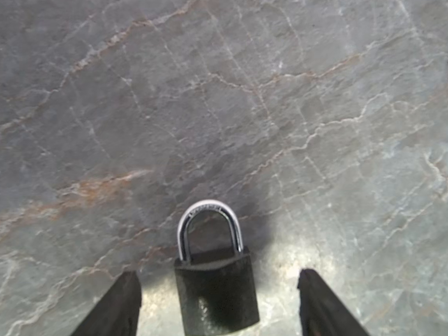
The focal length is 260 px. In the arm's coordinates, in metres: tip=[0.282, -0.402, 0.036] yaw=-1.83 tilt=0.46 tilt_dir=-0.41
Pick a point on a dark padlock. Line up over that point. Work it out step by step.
Dark padlock: at (216, 293)
Spot straight below the gripper: (210, 274)
Gap right in the image ≈ 0.003 m
Gap up in the image ≈ -0.007 m
Image right, in the arm's axes = (cos(yaw), sin(yaw)) = (cos(-1.83), sin(-1.83)) = (-0.256, -0.967)
Image up, in the arm's axes = (-sin(yaw), cos(yaw)) = (0.967, -0.256)
Move = gap right * image right + gap up * image up = 0.003 * (-0.256, -0.967) + (-0.007) * (0.967, -0.256) = (-0.008, -0.001) m
New position = tip + move = (0.282, -0.402) + (-0.008, -0.001) = (0.274, -0.403) m
Distance to move = sqrt((-0.008)^2 + (-0.001)^2) = 0.008 m
Lined up already (within 0.02 m)? 0.008 < 0.02, so yes
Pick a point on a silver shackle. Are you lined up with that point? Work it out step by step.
Silver shackle: at (210, 228)
Spot straight below the gripper: (210, 274)
Gap right in the image ≈ 0.001 m
Gap up in the image ≈ 0.013 m
Image right, in the arm's axes = (cos(yaw), sin(yaw)) = (cos(-1.83), sin(-1.83)) = (-0.256, -0.967)
Image up, in the arm's axes = (-sin(yaw), cos(yaw)) = (0.967, -0.256)
Move = gap right * image right + gap up * image up = 0.001 * (-0.256, -0.967) + 0.013 * (0.967, -0.256) = (0.012, -0.004) m
New position = tip + move = (0.282, -0.402) + (0.012, -0.004) = (0.294, -0.406) m
Distance to move = sqrt(0.012^2 + (-0.004)^2) = 0.013 m
Lined up (within 0.02 m)? 0.013 < 0.02, so yes
